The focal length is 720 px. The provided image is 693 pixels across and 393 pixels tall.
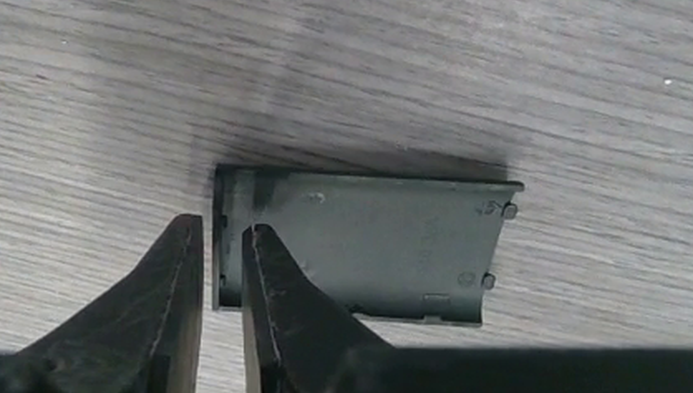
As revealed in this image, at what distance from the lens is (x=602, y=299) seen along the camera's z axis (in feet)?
0.58

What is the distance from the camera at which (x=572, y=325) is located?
0.18 meters

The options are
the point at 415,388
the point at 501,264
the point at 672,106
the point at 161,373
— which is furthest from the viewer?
the point at 501,264

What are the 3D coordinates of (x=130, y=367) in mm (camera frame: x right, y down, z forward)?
(-22, 17, 70)

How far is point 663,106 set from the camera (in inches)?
5.86

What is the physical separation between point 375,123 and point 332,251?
0.095ft

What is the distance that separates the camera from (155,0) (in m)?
0.13

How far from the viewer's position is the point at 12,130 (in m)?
0.14

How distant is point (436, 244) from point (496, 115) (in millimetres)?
30

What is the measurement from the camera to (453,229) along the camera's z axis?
156mm

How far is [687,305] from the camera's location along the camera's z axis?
0.18 metres

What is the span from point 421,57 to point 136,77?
55 millimetres

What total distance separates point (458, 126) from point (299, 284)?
2.32 inches

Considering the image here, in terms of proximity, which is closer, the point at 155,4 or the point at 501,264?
the point at 155,4

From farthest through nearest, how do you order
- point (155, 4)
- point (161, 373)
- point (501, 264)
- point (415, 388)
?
point (501, 264) → point (155, 4) → point (161, 373) → point (415, 388)

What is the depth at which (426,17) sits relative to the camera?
5.27 inches

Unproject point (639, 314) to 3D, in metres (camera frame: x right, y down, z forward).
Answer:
(0.067, 0.027, 0.181)

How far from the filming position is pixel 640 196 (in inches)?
6.35

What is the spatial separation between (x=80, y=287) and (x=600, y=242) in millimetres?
119

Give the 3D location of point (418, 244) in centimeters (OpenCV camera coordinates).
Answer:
(1.4, 1.0, 15.6)

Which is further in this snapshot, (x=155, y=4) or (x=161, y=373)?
(x=155, y=4)

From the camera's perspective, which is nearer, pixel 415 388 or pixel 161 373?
pixel 415 388
